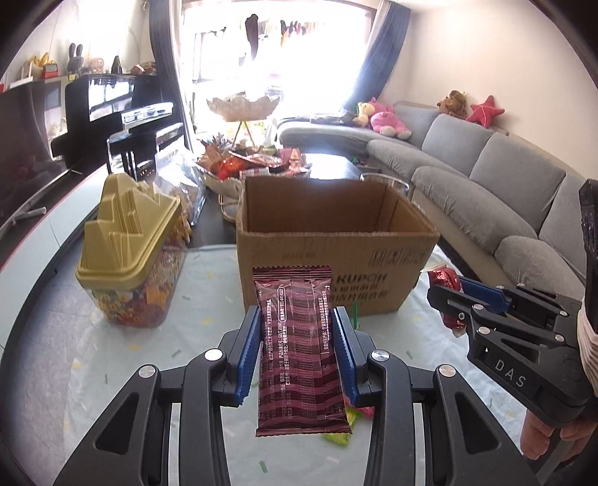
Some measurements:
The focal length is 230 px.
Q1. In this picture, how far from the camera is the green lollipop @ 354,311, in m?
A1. Close to 0.304 m.

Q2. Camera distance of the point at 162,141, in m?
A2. About 1.600 m.

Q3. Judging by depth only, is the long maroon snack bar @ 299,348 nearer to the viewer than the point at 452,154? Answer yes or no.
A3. yes

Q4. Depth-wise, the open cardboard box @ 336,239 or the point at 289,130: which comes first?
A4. The open cardboard box @ 336,239 is nearer the lens.

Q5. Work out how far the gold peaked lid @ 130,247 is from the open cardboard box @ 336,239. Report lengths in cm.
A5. Approximately 23.7 cm.

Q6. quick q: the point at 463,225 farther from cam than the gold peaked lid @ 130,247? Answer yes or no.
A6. yes

